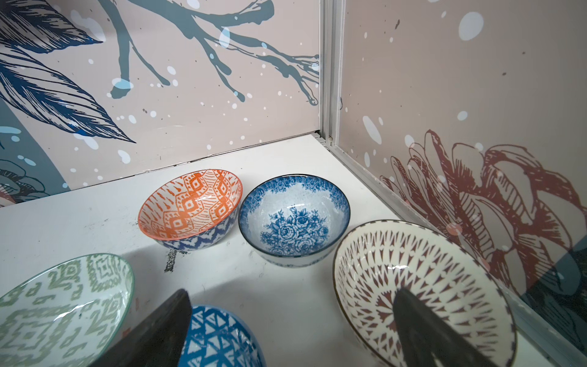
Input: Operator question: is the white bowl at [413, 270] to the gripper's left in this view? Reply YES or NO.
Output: NO
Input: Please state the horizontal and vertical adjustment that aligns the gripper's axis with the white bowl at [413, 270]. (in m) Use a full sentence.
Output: The alignment correction needed for the white bowl at [413, 270] in the gripper's own frame is 0.114 m to the right and 0.069 m down.
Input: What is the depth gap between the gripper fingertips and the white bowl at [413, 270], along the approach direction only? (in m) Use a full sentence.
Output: Along the tool axis, the white bowl at [413, 270] sits beyond the tool tip by 0.073 m.
